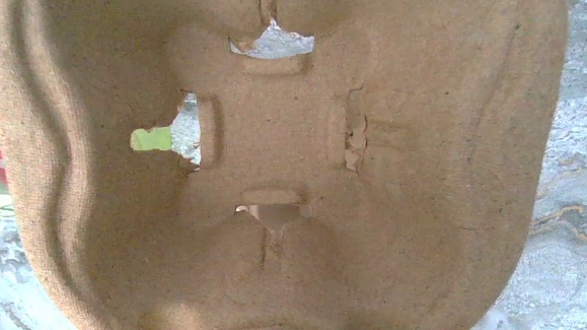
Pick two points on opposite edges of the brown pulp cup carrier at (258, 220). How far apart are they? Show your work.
Actual size ≈ 10.1 cm
Opposite edges: (18, 220), (529, 220)
Size in pixels = 529 - 18 = 511 px
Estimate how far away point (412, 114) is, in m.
0.09
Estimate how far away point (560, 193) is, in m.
0.23
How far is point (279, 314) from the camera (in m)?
0.09
